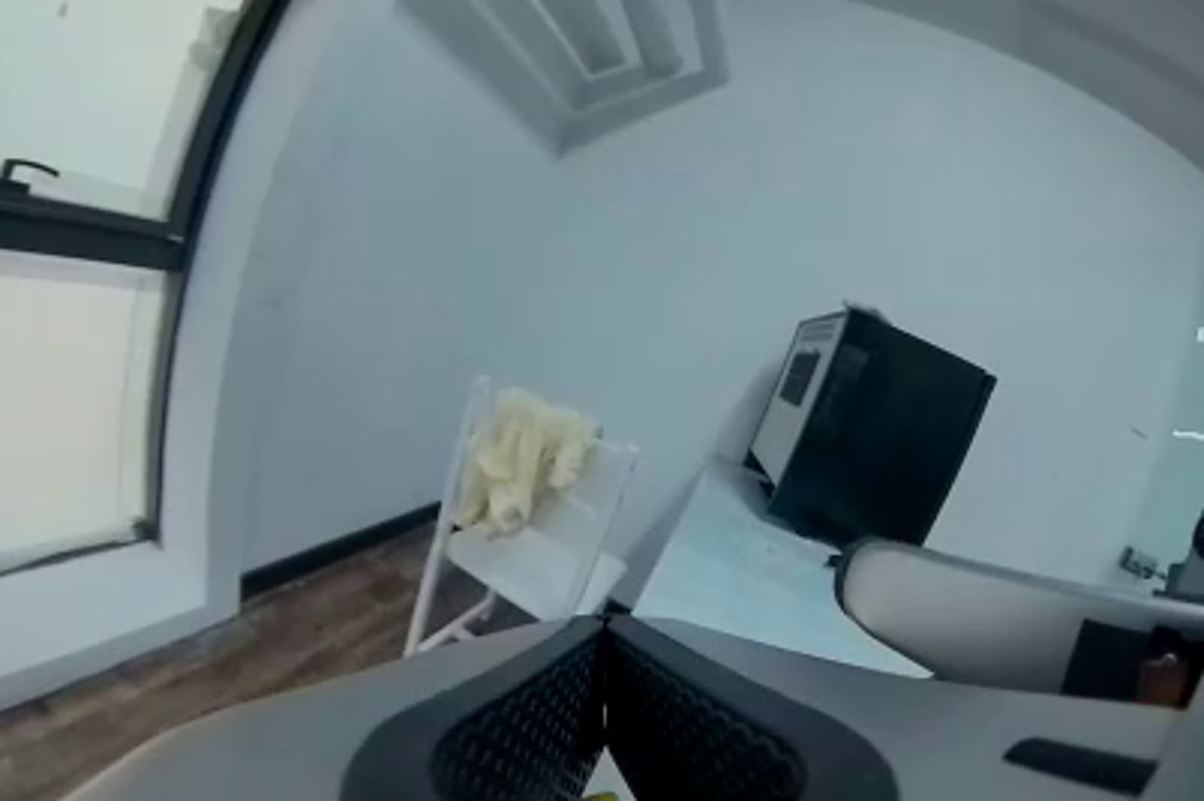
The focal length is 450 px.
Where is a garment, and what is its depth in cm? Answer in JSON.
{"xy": [532, 448], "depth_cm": 78.3}
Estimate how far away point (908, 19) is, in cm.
119.1
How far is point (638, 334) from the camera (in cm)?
155.3
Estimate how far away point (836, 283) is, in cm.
133.8
